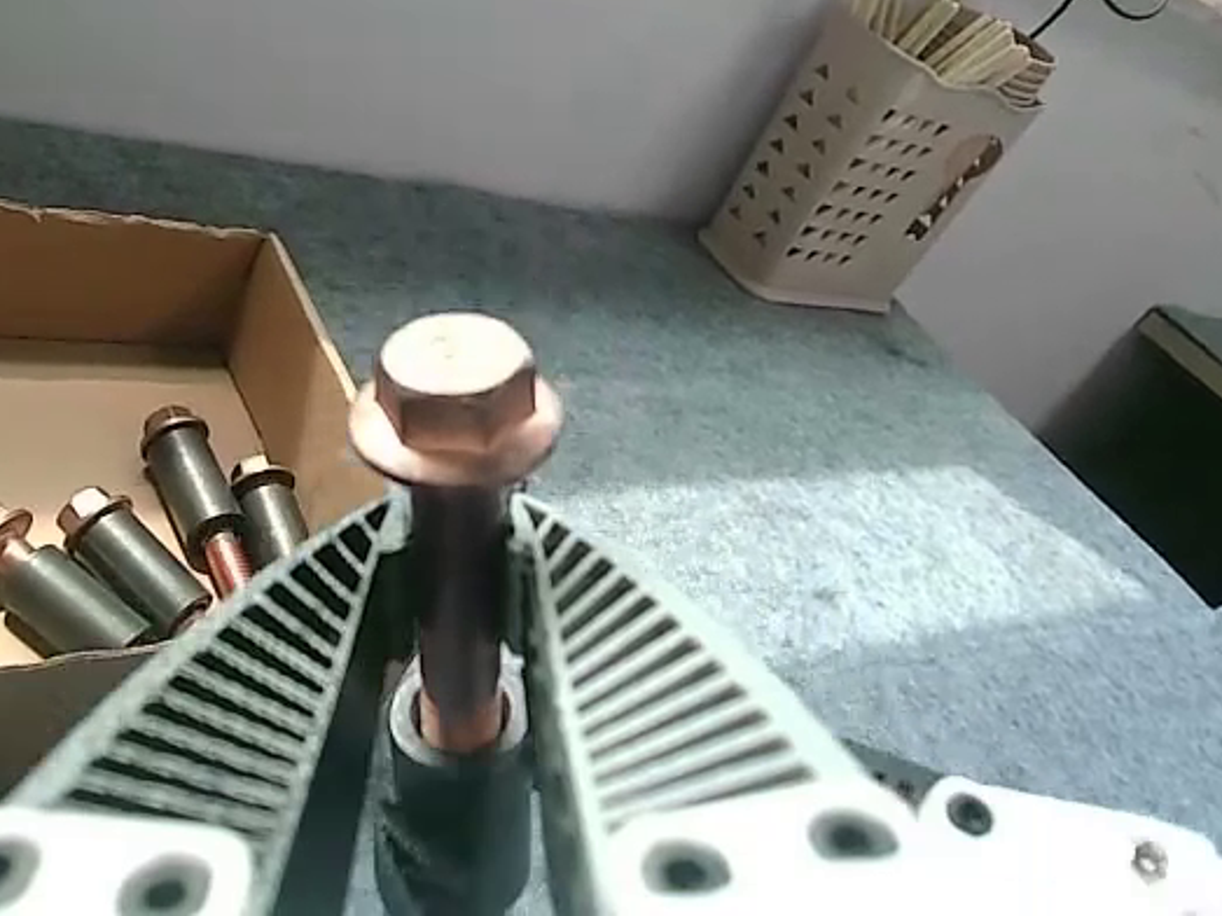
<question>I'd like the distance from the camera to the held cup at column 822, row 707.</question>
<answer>I can't find the held cup in this picture.</answer>
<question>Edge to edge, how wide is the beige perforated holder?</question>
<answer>121 millimetres</answer>
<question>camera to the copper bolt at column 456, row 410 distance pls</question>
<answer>105 millimetres</answer>
